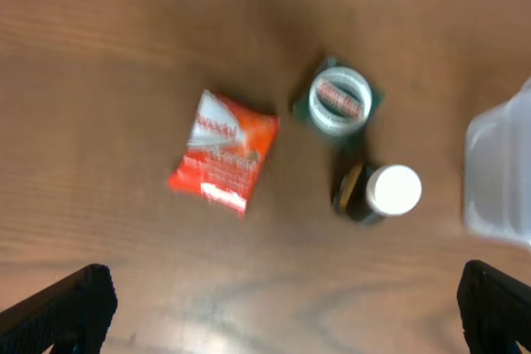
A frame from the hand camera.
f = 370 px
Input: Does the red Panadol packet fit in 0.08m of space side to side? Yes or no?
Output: yes
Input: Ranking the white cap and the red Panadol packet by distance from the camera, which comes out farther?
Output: the red Panadol packet
